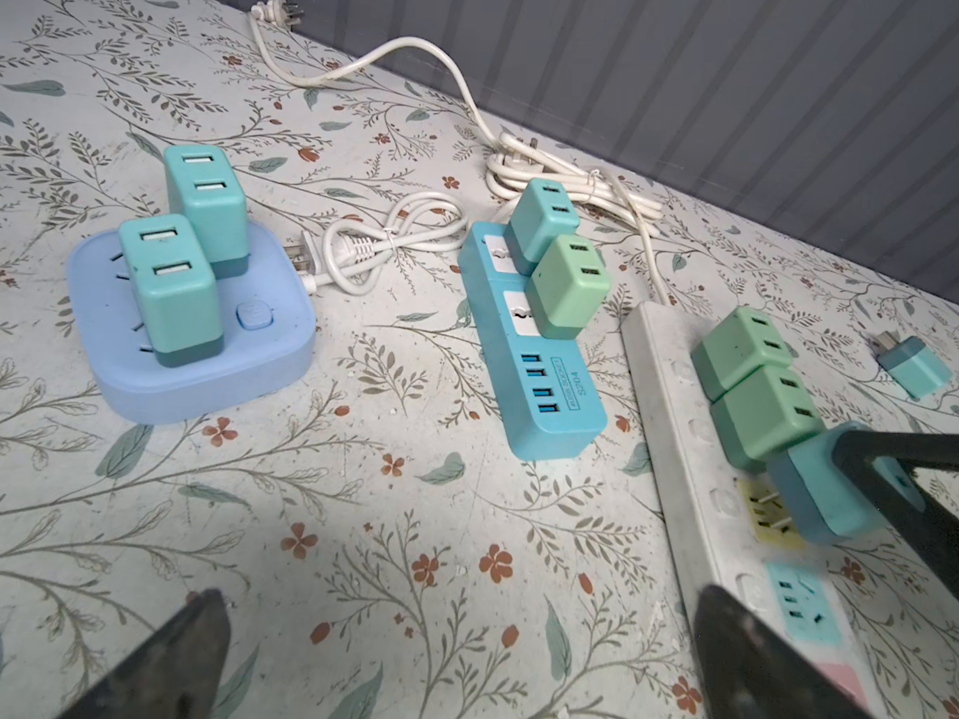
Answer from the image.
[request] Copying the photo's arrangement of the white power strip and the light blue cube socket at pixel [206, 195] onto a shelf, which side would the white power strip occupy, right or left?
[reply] right
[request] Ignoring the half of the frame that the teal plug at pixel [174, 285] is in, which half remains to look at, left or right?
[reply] right
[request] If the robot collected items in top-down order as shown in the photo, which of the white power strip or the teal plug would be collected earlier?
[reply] the teal plug
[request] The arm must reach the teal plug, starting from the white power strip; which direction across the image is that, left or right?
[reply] left
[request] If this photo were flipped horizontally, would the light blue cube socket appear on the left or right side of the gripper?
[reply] right
